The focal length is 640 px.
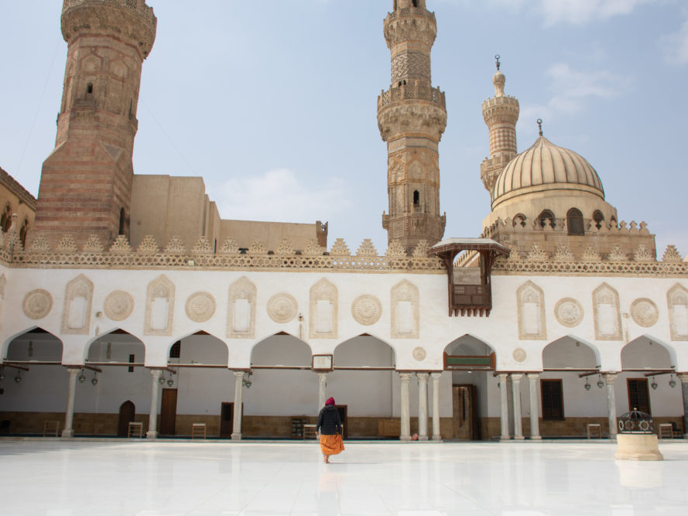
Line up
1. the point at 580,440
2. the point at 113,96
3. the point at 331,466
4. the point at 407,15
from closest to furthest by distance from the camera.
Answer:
the point at 331,466
the point at 580,440
the point at 113,96
the point at 407,15

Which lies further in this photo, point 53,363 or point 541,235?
point 541,235

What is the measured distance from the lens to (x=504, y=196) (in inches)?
1116

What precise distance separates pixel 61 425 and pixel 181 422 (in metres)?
4.03

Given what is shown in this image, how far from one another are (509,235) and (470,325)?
6.62m

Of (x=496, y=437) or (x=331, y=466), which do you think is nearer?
(x=331, y=466)

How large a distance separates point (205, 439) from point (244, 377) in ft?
9.48

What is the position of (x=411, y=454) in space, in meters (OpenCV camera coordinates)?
(1.40, 4.08, 13.34)

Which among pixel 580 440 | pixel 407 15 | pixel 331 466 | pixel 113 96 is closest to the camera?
pixel 331 466

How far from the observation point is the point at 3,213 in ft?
81.5

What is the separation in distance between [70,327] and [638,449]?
16021 mm

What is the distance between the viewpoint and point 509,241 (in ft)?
82.8

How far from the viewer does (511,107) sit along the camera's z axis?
38.7 meters

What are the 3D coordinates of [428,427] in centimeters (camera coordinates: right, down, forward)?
(290, 582, 2206)

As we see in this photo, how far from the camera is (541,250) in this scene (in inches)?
841

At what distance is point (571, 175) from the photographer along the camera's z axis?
27.1m

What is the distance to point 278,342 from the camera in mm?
22650

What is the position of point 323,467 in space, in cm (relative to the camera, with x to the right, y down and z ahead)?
(-32, 334, 1026)

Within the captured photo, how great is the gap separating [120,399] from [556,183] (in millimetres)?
19102

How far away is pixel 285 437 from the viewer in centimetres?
2202

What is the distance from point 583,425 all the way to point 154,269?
15595 mm

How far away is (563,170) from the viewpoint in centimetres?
2719
